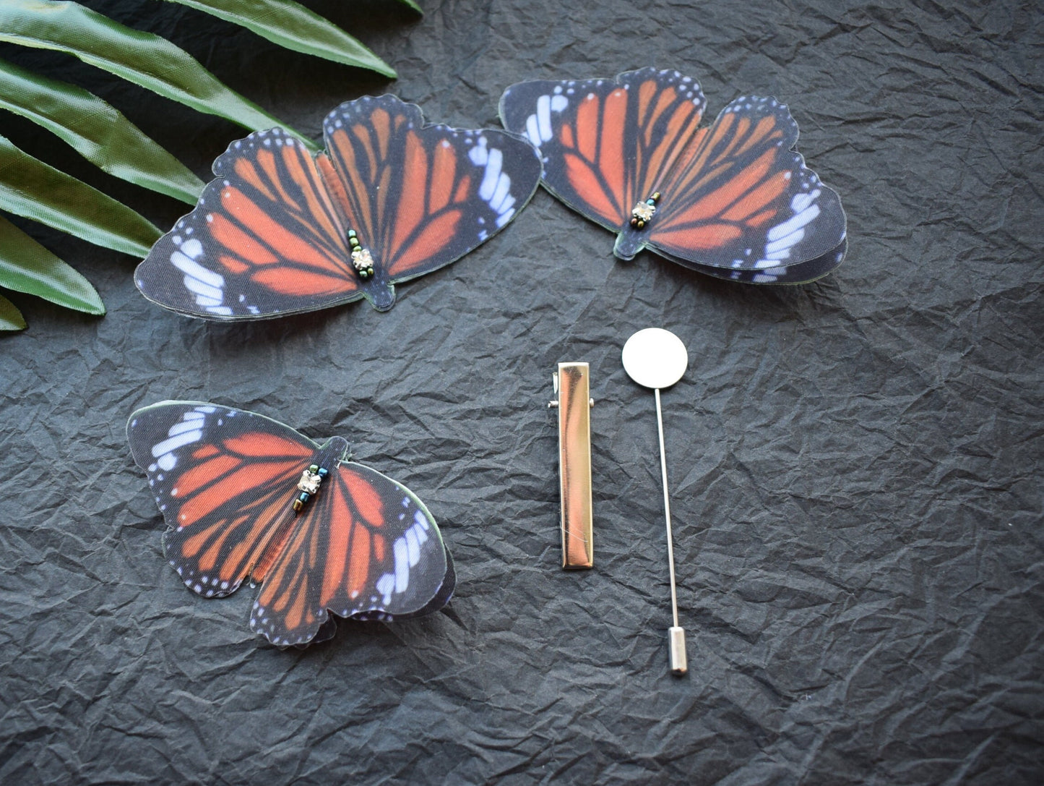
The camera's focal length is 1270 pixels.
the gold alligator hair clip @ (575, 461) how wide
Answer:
0.7 centimeters
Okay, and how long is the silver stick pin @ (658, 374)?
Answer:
8.1 centimeters
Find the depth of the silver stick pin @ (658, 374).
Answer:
29.5 centimeters
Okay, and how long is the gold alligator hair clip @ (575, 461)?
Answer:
4.6 centimeters
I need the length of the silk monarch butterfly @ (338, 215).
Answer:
9.9 centimeters
